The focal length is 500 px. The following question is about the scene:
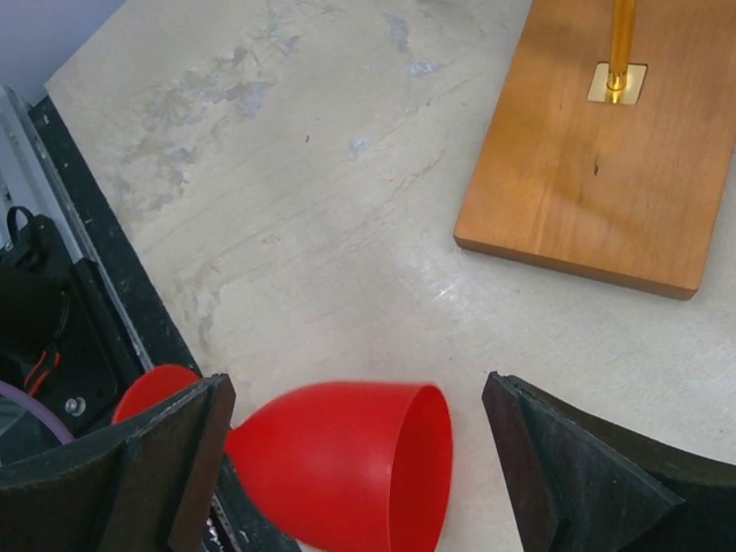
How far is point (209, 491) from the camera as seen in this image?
0.124 meters

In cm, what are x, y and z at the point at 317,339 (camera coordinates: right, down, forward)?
(-3.1, 3.9, 30.9)

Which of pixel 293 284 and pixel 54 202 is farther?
pixel 54 202

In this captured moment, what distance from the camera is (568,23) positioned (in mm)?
291

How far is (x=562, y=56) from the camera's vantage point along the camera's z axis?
0.286 meters

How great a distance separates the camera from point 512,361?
0.264 meters

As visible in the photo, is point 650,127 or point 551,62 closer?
point 650,127

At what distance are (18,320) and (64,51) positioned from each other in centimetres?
34.0

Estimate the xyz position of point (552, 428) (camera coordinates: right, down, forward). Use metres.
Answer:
(0.036, 0.030, 0.098)

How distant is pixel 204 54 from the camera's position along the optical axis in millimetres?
431

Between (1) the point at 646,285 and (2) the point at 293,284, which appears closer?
(1) the point at 646,285

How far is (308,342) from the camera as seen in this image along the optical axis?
1.018ft

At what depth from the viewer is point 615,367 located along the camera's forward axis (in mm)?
245

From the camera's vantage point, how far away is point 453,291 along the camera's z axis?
287mm

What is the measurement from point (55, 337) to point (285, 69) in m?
0.264

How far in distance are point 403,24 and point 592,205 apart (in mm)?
201

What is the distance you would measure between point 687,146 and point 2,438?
1.588 ft
